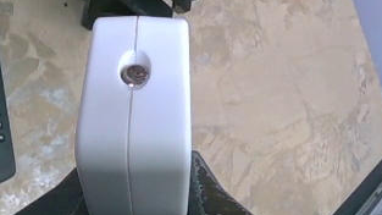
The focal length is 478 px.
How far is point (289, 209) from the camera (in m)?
0.501
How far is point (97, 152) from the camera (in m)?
0.079
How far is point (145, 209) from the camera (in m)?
0.090
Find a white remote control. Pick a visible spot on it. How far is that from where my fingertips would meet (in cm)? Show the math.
Where the fingertips would meet: pixel (147, 157), depth ≈ 14.8 cm
White remote control: pixel (133, 99), depth ≈ 8.3 cm
Forward = object depth - fingertip depth = 8.3 - 14.8 = -6.5 cm
Right of the fingertips ≈ 0.1 cm
Down from the fingertips ≈ -2.1 cm
Total distance = √(forward² + right² + down²) = √((-6.5)² + 0.1² + (-2.1)²) = 6.8 cm
